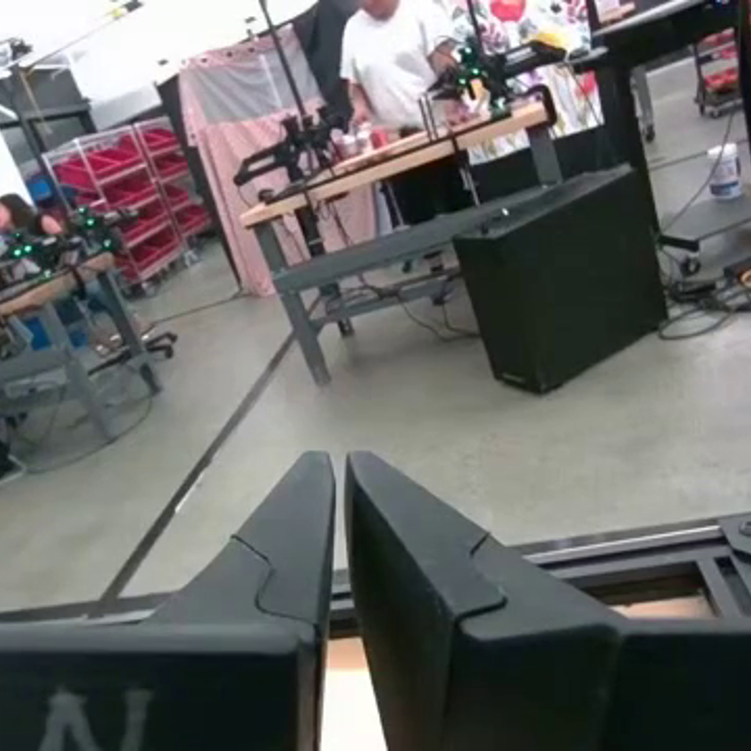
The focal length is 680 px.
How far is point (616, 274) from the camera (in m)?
2.388
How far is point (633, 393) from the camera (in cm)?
215.3
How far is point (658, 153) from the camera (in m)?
4.044
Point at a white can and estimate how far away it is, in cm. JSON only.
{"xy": [727, 170], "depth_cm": 301.5}
